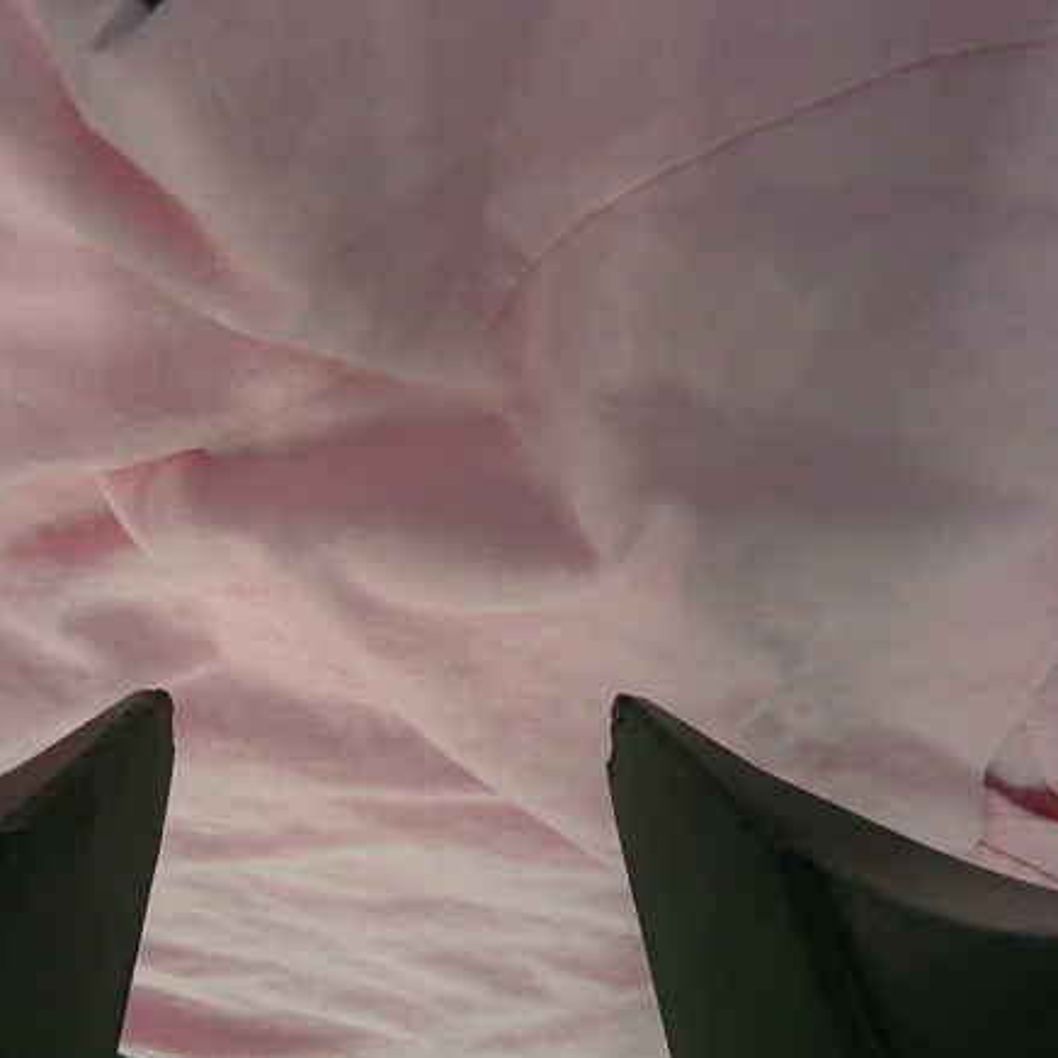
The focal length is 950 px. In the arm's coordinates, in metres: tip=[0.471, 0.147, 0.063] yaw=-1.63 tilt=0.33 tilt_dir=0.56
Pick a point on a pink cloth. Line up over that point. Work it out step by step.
Pink cloth: at (399, 382)
Going straight down, the gripper lands at: (436, 543)
Gap right in the image ~ -0.007 m
Gap up in the image ~ 0.034 m
Image right, in the arm's axes = (cos(yaw), sin(yaw)) = (cos(-1.63), sin(-1.63)) = (-0.059, -0.998)
Image up, in the arm's axes = (-sin(yaw), cos(yaw)) = (0.998, -0.059)
Move = gap right * image right + gap up * image up = -0.007 * (-0.059, -0.998) + 0.034 * (0.998, -0.059) = (0.034, 0.005) m
Goal = tip + move = (0.471, 0.147) + (0.034, 0.005) = (0.505, 0.152) m
Length of the move = sqrt(0.034**2 + 0.005**2) = 0.034 m
Lined up before moving (within 0.02 m)? 0.034 >= 0.02, so no
